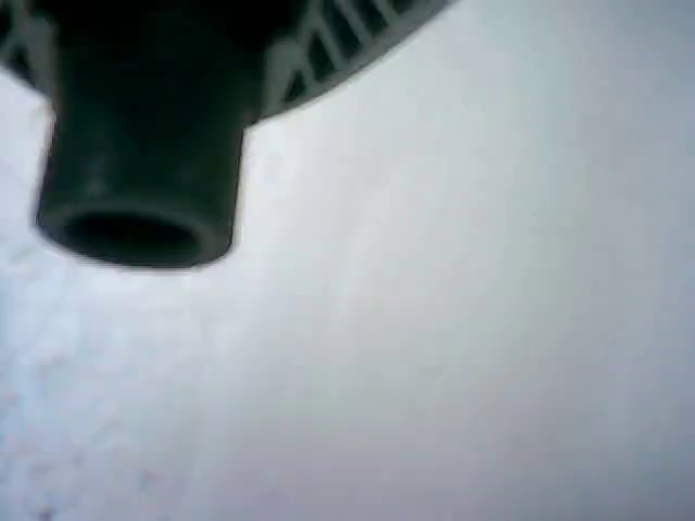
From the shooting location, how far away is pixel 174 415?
8.62 inches

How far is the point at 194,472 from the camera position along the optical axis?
0.730 ft

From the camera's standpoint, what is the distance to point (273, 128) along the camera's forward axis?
0.205 metres

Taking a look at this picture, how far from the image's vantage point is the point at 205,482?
0.223 metres

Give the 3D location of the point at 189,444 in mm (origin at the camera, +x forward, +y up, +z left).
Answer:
(221, -85, 68)

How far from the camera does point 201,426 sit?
0.722ft

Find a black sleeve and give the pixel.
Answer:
(136, 163)

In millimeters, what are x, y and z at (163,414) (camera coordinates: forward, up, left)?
(219, -71, 78)

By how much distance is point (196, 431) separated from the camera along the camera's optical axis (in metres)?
0.220

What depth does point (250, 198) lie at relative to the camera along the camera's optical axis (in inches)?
8.19

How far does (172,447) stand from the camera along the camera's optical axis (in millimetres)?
221
